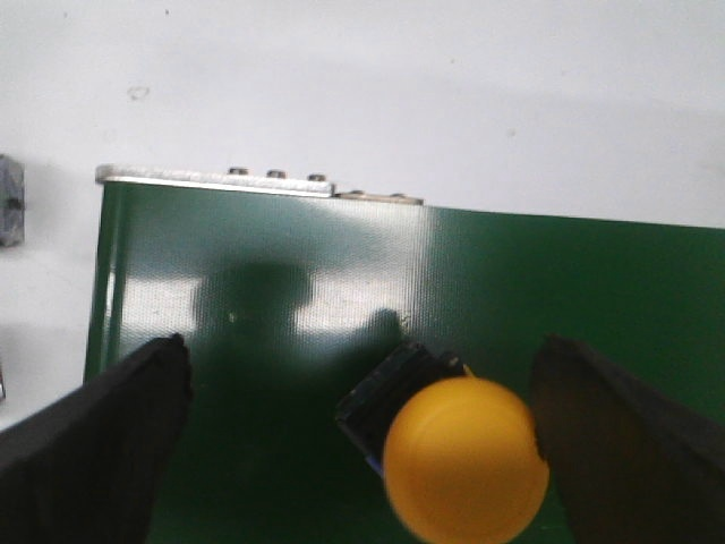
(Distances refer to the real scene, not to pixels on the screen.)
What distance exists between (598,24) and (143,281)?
0.848 ft

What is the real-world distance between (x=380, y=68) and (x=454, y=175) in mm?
64

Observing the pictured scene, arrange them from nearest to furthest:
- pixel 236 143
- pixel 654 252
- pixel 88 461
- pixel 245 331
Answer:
pixel 88 461 < pixel 245 331 < pixel 654 252 < pixel 236 143

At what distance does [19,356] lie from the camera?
0.239 m

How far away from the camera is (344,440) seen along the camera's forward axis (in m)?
0.190

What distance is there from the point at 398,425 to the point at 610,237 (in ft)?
0.429

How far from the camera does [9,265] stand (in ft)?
0.790

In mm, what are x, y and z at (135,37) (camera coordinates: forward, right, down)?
(256, -104, -95)

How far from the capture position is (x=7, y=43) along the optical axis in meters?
0.247

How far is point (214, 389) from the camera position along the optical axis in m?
0.185

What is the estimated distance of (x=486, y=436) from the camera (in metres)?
0.115

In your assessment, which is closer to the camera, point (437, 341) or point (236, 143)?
point (437, 341)

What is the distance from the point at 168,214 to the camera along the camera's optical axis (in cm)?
18.6

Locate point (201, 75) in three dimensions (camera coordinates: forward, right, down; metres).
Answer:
(0.260, -0.076, -0.080)

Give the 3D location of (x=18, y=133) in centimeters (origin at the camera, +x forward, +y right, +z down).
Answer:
(24.5, -15.1, -5.0)

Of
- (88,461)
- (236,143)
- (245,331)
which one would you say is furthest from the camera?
(236,143)

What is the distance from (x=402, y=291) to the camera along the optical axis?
7.76 inches

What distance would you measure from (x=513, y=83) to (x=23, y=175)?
0.768ft

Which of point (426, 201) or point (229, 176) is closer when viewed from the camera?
point (229, 176)

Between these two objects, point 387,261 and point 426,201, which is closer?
point 387,261

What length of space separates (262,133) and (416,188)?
0.257ft

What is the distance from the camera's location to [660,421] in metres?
0.077
